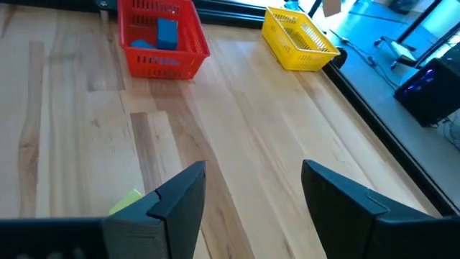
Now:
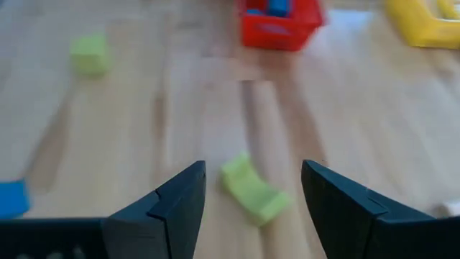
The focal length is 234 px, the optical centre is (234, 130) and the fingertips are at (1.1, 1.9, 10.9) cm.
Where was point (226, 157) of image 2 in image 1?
[117, 195]
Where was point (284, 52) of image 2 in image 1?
[175, 81]
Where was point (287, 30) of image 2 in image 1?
[176, 61]
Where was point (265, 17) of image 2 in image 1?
[151, 50]
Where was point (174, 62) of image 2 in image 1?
[50, 99]
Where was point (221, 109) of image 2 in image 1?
[110, 145]
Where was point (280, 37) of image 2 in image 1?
[170, 68]
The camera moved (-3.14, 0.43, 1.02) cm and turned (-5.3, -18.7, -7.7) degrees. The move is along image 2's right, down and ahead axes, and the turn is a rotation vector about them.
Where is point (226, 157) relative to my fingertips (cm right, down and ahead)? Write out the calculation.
Match in image 1: (117, 195)
Lens distortion: small
With the camera's turn undone = (117, 195) rotated by (5.3, 18.7, 7.7) degrees = (198, 157)
Shift in x = 198 − 226 = -28 px
Pixels from centre = 198 − 234 = -36 px
Depth = (focal length × move right − pixels from centre × move ahead) / shift = (234 × (-3.14) − (-36) × 1.02) / (-28) = (-734.76 − (-36.72)) / (-28) = -698.04 / (-28) = 24.9 cm
Right of the camera = (x − centre x) × depth / focal length = (226 − 234) × 24.9 / 234 = -0.9 cm
Down from the camera = (y − centre y) × depth / focal length = (157 − 130) × 24.9 / 234 = 2.9 cm
From the fingertips = (right, down, depth) − fingertips = (-0.9, 2.9, 24.9) − (1.1, 1.9, 10.9) = (-2.0, 1.0, 14.0) cm
If I closed now, would that point be between the fingertips? no
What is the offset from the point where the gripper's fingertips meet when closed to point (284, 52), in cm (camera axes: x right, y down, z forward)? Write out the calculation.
Match in image 1: (175, 81)
Lens distortion: small
With the camera's turn undone = (175, 81) rotated by (5.3, 18.7, 7.7) degrees = (261, 57)
Shift in x = 261 − 284 = -23 px
Pixels from centre = 261 − 234 = 27 px
Depth = (focal length × move right − pixels from centre × move ahead) / shift = (234 × (-3.14) − 27 × 1.02) / (-23) = (-734.76 − 27.54) / (-23) = -762.3 / (-23) = 33.1 cm
Right of the camera = (x − centre x) × depth / focal length = (284 − 234) × 33.1 / 234 = 7.1 cm
Down from the camera = (y − centre y) × depth / focal length = (52 − 130) × 33.1 / 234 = -11.0 cm
From the fingertips = (right, down, depth) − fingertips = (7.1, -11.0, 33.1) − (1.1, 1.9, 10.9) = (6.0, -12.9, 22.2) cm
If I closed now, would that point be between the fingertips? no
